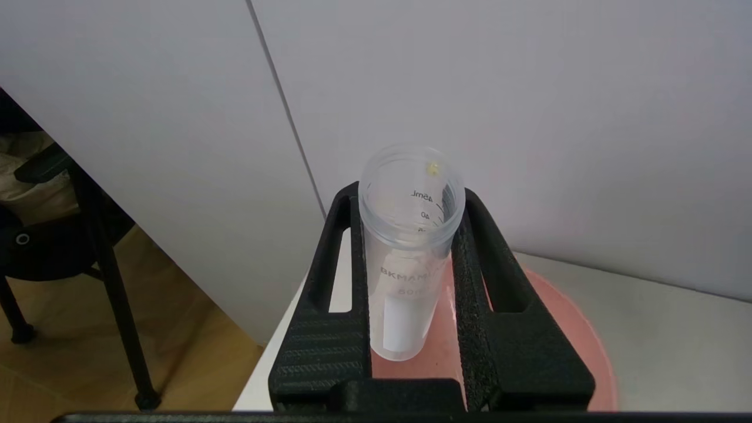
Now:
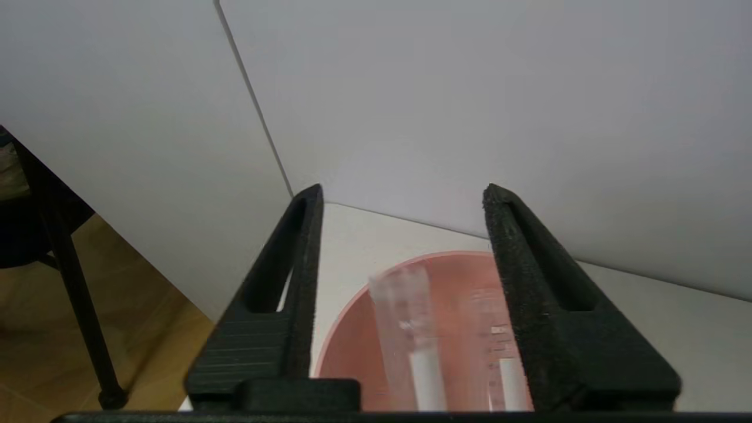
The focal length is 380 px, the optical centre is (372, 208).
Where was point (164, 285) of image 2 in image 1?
[190, 293]
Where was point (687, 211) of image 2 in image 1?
[646, 220]
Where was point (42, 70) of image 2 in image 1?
[117, 113]
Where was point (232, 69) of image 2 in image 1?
[280, 114]
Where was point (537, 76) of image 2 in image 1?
[520, 121]
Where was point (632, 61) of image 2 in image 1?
[589, 112]
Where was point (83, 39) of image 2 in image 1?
[158, 91]
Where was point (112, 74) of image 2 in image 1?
[177, 116]
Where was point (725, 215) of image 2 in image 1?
[675, 223]
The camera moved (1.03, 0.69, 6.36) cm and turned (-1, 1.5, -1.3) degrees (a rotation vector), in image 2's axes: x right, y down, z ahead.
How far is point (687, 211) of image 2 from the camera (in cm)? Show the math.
Match in image 1: (646, 220)
Lens distortion: small
Corrected for the turn = (646, 220) rotated by (1, -1.5, 1.3) degrees = (631, 219)
Disparity in x = 631 - 687 = -56 px
Pixels from centre = 631 - 372 = 259 px
Depth = (focal length × move right - pixels from centre × move ahead) / disparity = (380 × 1.03 - 259 × 6.36) / (-56) = (391.4 - 1647.24) / (-56) = -1255.84 / (-56) = 22.4 cm
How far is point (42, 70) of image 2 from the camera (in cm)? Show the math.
Match in image 1: (117, 113)
Lens distortion: small
Corrected for the turn = (117, 113) rotated by (1, -1.5, 1.3) degrees = (103, 98)
Disparity in x = 103 - 42 = 61 px
Pixels from centre = 103 - 372 = -269 px
Depth = (focal length × move right - pixels from centre × move ahead) / disparity = (380 × 1.03 - (-269) × 6.36) / 61 = (391.4 - (-1710.84)) / 61 = 2102.24 / 61 = 34.5 cm
